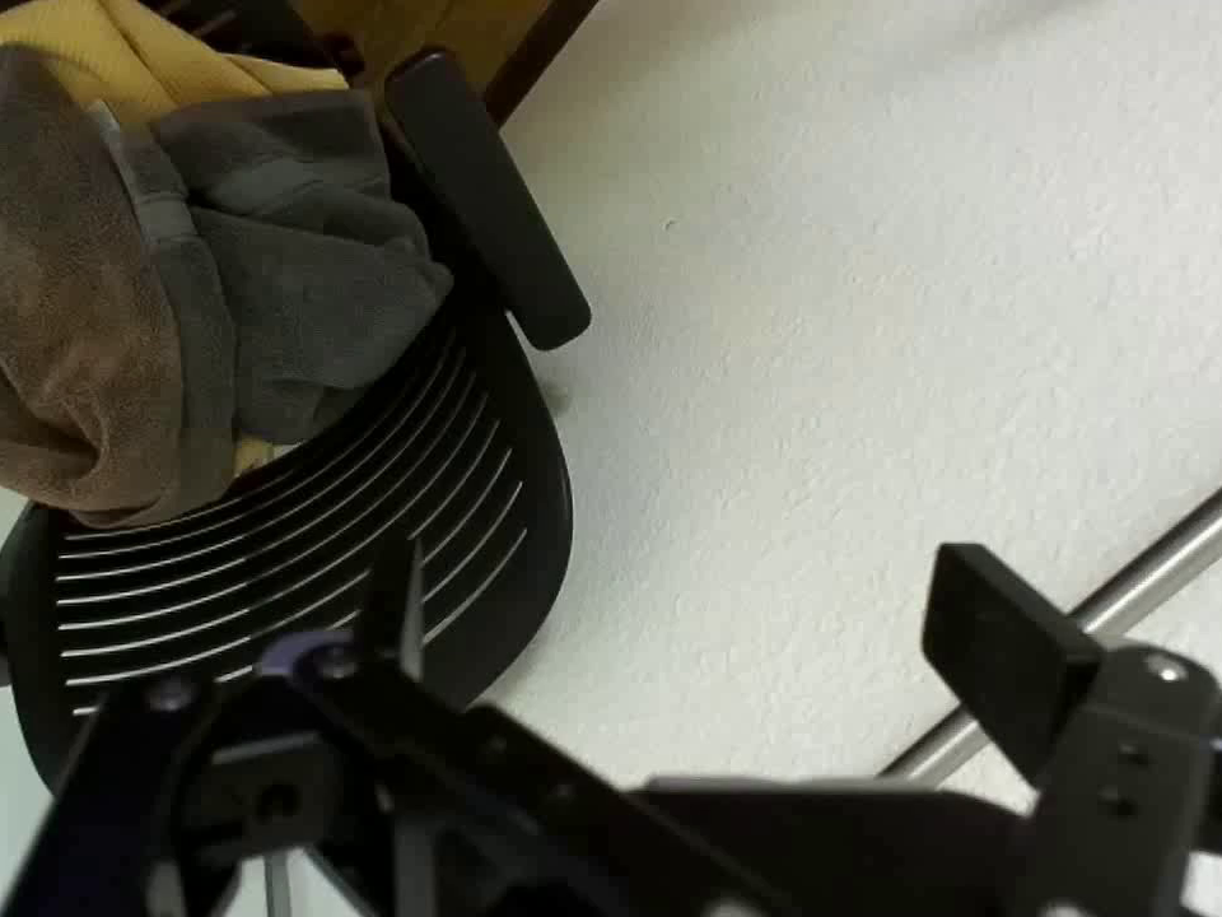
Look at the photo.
longest side of the armrest at (x=458, y=150) ... 237 mm
3D dist the grey towel at (x=181, y=284) to the armrest at (x=458, y=150) ... 222 mm
the grey towel at (x=181, y=284) depth estimate ... 668 mm
the yellow towel at (x=125, y=59) depth estimate ... 696 mm
the armrest at (x=458, y=150) grip opening ... 52 mm
